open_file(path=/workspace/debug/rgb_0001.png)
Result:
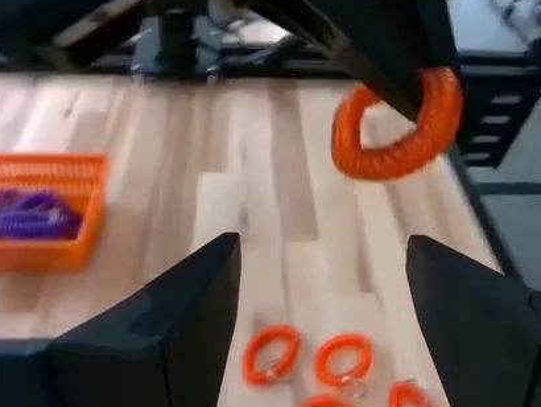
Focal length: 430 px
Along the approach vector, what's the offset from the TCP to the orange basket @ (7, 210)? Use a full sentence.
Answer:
To be level with the orange basket @ (7, 210), the gripper must still advance 27.0 centimetres.
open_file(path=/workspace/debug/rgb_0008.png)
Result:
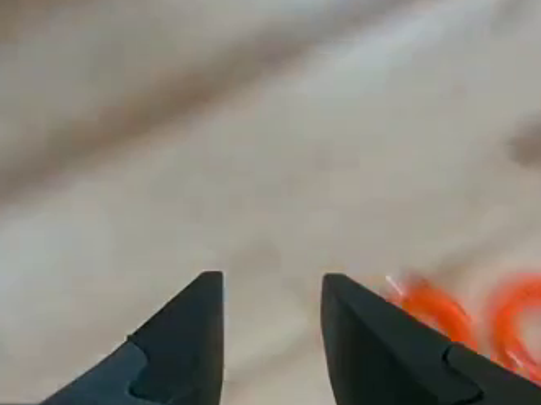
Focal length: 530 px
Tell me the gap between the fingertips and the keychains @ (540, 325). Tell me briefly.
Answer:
Distance from the fingertips to the keychains @ (540, 325): 15.6 centimetres.
